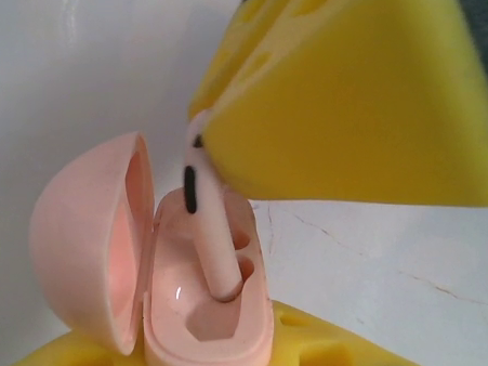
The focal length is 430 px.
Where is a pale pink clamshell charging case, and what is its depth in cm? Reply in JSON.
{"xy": [107, 261], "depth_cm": 5.7}
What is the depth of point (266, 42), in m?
0.064
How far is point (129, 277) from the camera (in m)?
0.069
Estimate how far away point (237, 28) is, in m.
0.088
